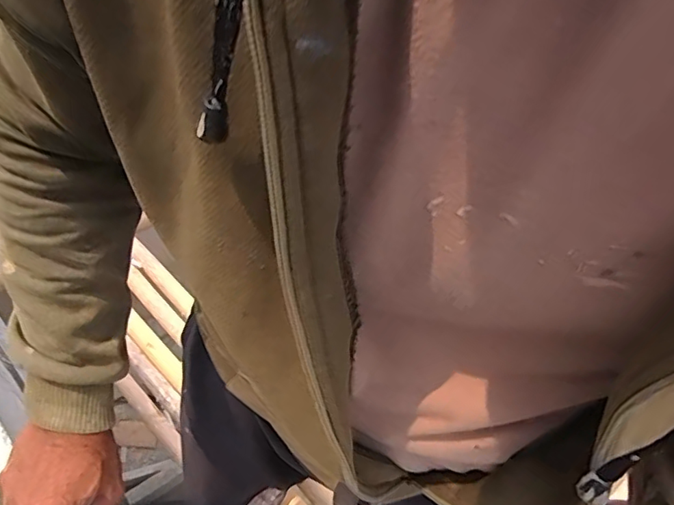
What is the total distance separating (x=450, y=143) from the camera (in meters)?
0.195

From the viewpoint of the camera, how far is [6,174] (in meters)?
0.346

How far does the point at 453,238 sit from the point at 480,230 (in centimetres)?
1.0

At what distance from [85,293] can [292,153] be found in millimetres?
301

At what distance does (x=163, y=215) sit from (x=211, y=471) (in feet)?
1.841

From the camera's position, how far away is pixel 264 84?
0.473 feet

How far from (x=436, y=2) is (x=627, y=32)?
5.0cm

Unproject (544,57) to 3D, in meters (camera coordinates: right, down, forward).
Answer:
(0.057, -0.053, 0.173)

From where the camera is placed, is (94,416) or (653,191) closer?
(653,191)

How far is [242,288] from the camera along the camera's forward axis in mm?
239

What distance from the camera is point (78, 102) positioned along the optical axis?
298 millimetres

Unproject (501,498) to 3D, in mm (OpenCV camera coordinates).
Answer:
(95, 145, 315)

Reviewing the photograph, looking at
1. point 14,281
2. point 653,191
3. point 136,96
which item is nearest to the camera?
point 653,191

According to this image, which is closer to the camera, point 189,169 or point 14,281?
point 189,169

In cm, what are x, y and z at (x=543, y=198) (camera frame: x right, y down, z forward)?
(6.8, -1.7, 19.7)

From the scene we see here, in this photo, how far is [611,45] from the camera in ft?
0.543

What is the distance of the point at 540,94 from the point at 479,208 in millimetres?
43

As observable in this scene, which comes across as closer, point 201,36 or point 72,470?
point 201,36

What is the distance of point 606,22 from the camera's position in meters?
0.163

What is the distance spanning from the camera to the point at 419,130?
0.621ft

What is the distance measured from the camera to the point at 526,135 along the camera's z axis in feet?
0.613

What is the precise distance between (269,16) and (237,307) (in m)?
0.139

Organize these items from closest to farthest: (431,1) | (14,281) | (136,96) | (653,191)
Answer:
(431,1), (653,191), (136,96), (14,281)
